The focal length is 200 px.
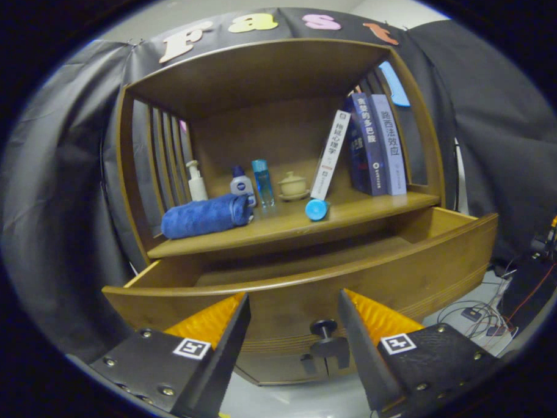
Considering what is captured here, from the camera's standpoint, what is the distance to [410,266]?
0.155m

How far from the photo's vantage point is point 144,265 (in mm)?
623

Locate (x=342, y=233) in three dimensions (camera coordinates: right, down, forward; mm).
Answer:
(158, 67, 471)

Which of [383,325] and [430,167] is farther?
[430,167]

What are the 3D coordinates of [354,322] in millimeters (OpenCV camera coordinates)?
(43, 75, 91)

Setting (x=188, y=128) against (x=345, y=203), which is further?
(x=188, y=128)

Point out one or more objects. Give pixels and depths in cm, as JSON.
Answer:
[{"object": "lidded cup", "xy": [292, 184], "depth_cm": 51.4}, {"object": "rolled blue towel", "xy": [206, 216], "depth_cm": 33.4}, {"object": "blue disc", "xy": [317, 209], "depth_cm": 28.5}, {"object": "wooden worktop", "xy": [290, 226], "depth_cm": 29.5}]

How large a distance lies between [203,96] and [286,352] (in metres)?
0.620

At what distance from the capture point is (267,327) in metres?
0.165

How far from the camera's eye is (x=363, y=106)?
353mm

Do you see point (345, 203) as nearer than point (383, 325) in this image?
No

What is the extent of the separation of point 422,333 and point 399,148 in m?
0.388

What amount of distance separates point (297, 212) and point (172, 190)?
29.8cm

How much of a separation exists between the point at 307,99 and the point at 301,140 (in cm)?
17.3

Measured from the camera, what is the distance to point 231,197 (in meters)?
0.378

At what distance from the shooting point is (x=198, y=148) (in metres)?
0.589

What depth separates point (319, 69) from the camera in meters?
0.366

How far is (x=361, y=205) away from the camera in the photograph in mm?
338
